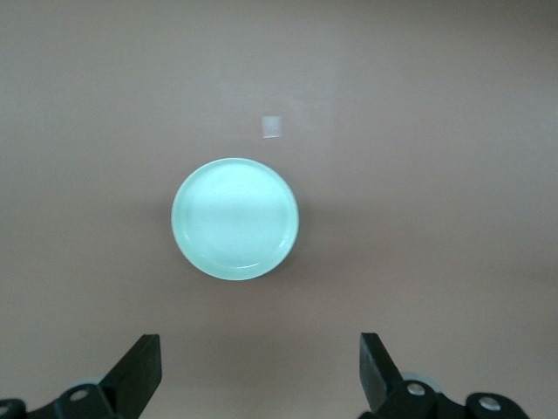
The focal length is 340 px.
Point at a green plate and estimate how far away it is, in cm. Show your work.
Location: (235, 211)
Opposite edges: (171, 219), (298, 219)
Size in pixels = 298 - 171 = 127 px
Actual size ~ 18.7 cm
Distance from the camera = focal length * actual size / size in pixels = 340 * 18.7 / 127 = 50.1 cm
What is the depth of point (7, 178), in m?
0.485
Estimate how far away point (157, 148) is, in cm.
48.8
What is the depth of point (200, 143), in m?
0.490
